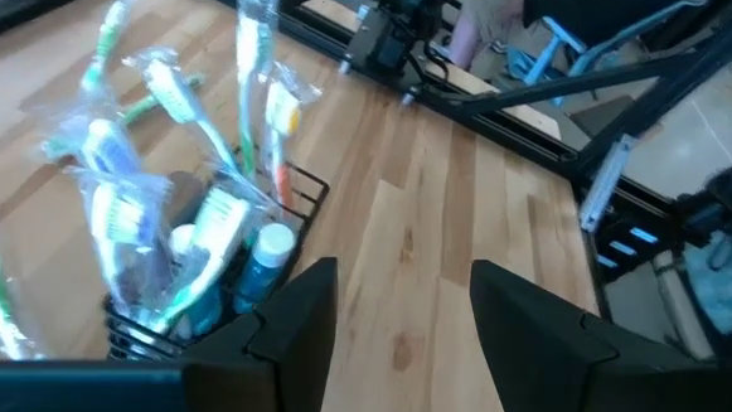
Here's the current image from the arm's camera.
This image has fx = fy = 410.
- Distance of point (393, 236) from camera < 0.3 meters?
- Nope.
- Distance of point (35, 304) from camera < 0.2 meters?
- Nope.
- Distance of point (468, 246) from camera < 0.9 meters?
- Yep.
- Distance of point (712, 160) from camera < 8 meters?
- Yep.
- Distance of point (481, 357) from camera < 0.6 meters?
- Yep.
